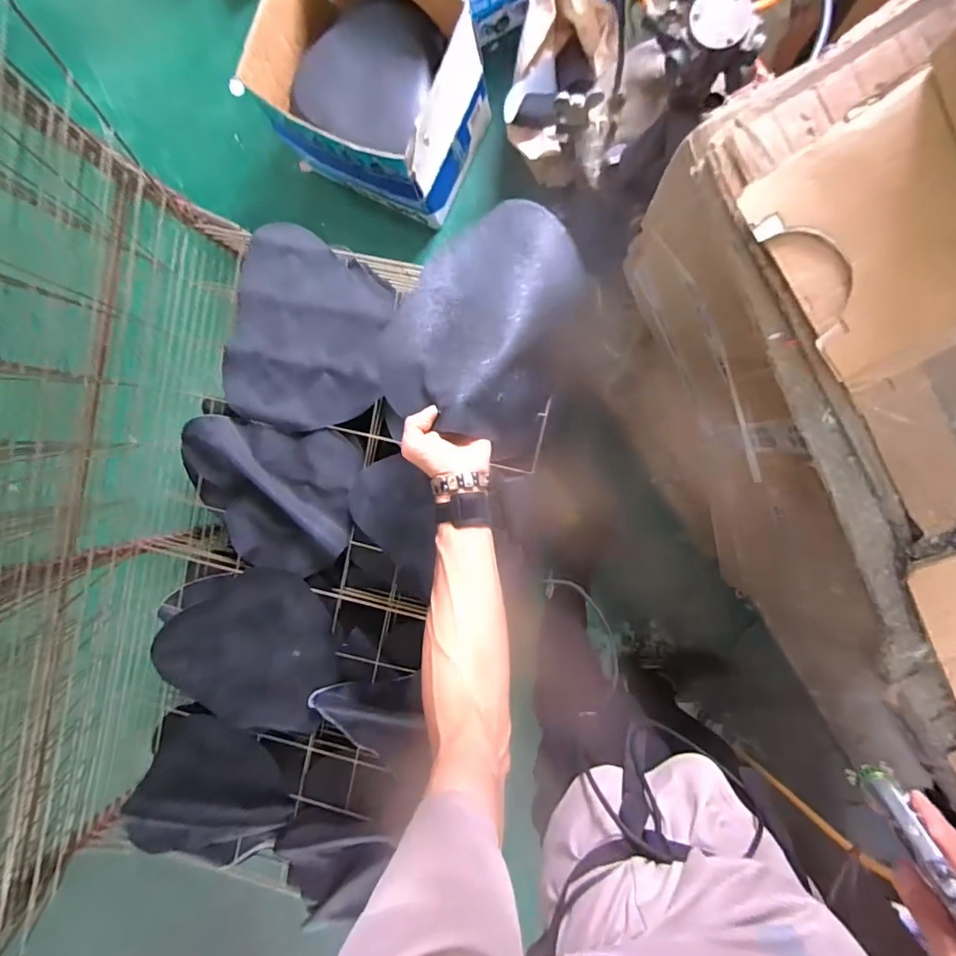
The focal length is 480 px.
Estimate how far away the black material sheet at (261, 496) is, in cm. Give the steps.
Endpoints: (183, 463), (362, 463)
Real size ≈ 32.4 cm
Size in pixels = 362 − 183 = 179 px
Distance from the camera = focal length × real size ÷ size in pixels = 480 × 32.4 ÷ 179 = 86.9 cm
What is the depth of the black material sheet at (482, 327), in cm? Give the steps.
Endpoints: (532, 202), (441, 432)
Real size ≈ 31.8 cm
Size in pixels = √((532 − 441)² + (432 − 202)²) = 247 px
Distance from the camera = focal length × real size ÷ size in pixels = 480 × 31.8 ÷ 247 = 61.8 cm
